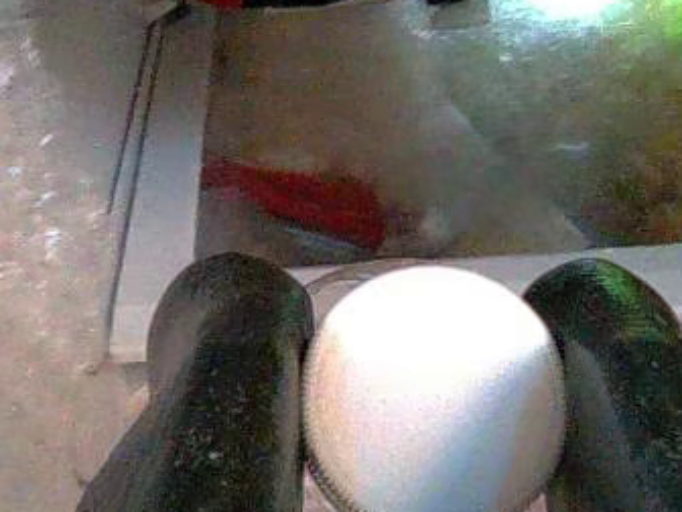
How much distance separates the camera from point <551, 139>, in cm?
43.3
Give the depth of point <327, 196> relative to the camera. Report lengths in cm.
43.8
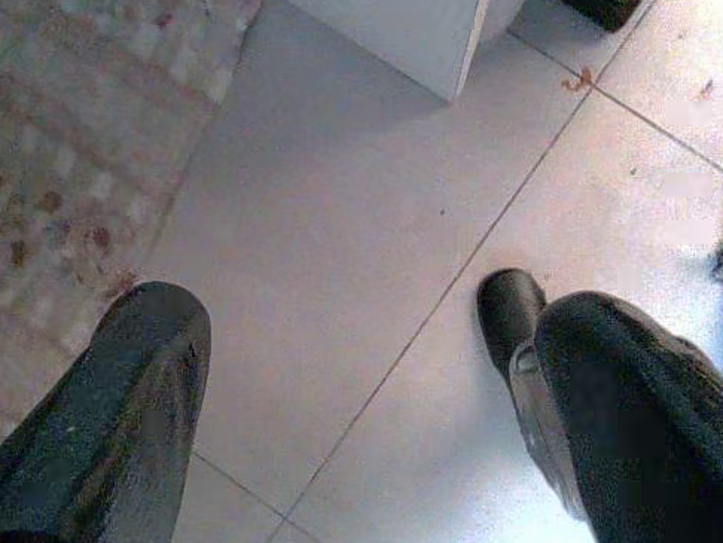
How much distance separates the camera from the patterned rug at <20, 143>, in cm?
66.8
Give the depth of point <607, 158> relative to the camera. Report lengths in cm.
60.0
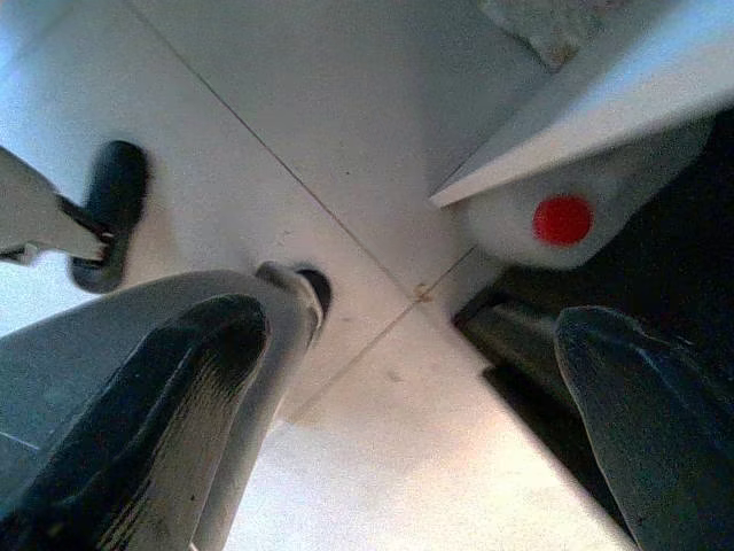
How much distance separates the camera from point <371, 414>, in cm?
63.8
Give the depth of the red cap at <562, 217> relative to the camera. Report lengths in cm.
38.2
